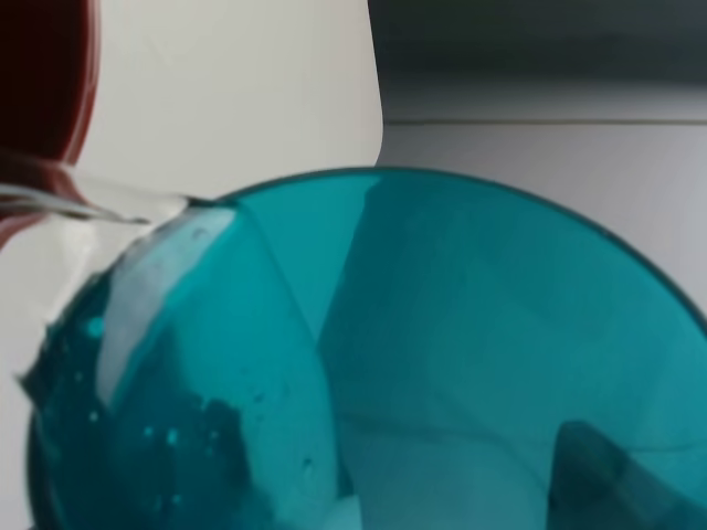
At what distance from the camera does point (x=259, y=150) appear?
around 357 millimetres
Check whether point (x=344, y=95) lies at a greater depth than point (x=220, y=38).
yes
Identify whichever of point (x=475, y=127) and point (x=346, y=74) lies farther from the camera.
point (x=475, y=127)
